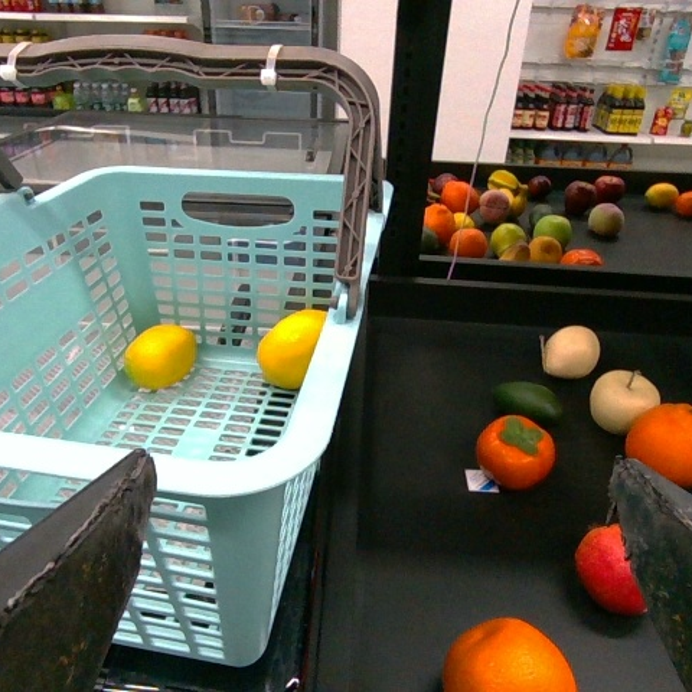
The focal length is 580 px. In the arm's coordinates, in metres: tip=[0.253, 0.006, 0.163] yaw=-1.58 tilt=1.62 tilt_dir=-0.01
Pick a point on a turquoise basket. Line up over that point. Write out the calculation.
Turquoise basket: at (240, 440)
Going straight down, the gripper lands: below the image
Error right in the image ≈ -0.079 m
Error up in the image ≈ 0.322 m
Image right, in the arm's axes = (cos(yaw), sin(yaw)) = (cos(-1.58), sin(-1.58)) = (-0.009, -1.000)
Image up, in the arm's axes = (-sin(yaw), cos(yaw)) = (1.000, -0.009)
Move = error right * image right + error up * image up = -0.079 * (-0.009, -1.000) + 0.322 * (1.000, -0.009) = (0.323, 0.076) m
Target = tip + move = (0.253, 0.006) + (0.323, 0.076) = (0.576, 0.082) m
Distance to move = sqrt(0.323^2 + 0.076^2) = 0.332 m
Lined up to begin with (within 0.02 m)? 0.332 >= 0.02, so no
